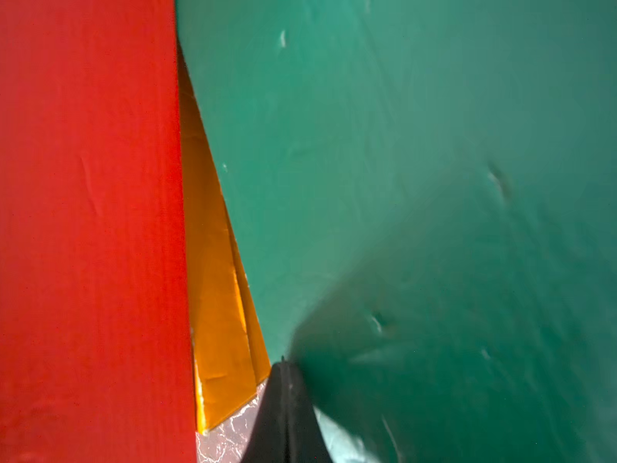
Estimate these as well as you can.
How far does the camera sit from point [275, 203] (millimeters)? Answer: From where the picture was taken, point [275, 203] is about 98 mm away.
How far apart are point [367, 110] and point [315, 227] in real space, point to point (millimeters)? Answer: In the real scene, point [367, 110] and point [315, 227] are separated by 37 mm, point to point.
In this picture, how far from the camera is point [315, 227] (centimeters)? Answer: In camera coordinates, point [315, 227] has a depth of 8.9 cm.
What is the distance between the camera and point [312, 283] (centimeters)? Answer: In this image, the depth of point [312, 283] is roughly 9.1 cm.
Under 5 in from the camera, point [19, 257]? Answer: Yep
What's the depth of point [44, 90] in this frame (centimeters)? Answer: From the viewpoint of this photo, point [44, 90] is 8.4 cm away.
